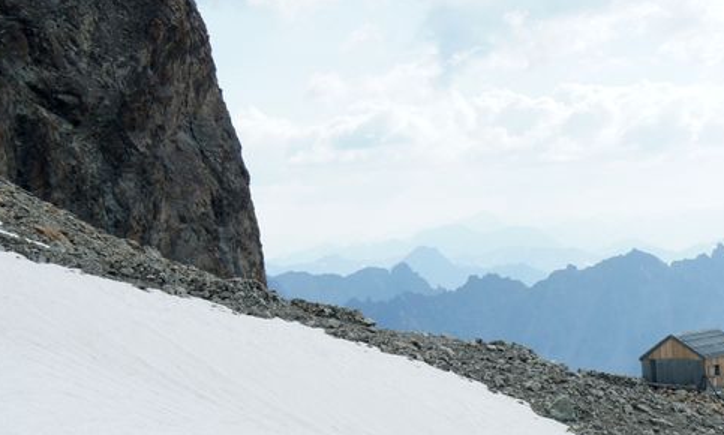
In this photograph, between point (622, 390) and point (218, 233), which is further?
point (218, 233)

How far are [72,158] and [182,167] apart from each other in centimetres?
626

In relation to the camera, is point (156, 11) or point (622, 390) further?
point (156, 11)

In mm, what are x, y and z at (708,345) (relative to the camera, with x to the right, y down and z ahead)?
(19598, 7202, 49212)

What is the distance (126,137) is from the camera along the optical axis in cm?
5136

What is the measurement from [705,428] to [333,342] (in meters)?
11.2

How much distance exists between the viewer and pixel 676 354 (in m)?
49.6

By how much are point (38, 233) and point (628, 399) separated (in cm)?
1825

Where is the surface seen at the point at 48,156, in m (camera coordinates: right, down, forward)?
(-15.19, -2.80, 48.63)

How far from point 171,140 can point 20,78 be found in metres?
8.01

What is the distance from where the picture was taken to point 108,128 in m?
51.0

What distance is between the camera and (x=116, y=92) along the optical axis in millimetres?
51615

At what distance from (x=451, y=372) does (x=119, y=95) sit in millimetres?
31873

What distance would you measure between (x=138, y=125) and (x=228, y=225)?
772cm

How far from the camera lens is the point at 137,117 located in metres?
51.8

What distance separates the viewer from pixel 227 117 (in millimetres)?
58258

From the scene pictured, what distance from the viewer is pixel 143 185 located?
168 feet

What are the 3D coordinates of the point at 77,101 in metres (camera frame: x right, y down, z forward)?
(-14.29, -5.75, 50.50)

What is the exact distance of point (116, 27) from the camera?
53374 mm

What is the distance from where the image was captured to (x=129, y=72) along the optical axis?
172 ft
